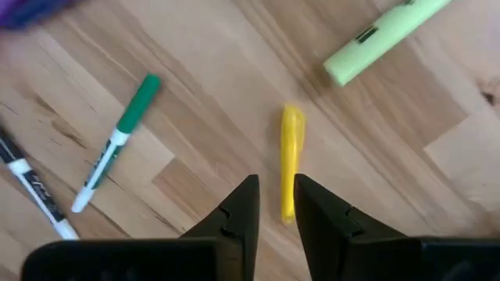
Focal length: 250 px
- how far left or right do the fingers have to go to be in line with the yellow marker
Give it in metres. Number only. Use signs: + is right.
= 0.014
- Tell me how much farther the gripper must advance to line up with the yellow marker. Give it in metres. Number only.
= 0.062
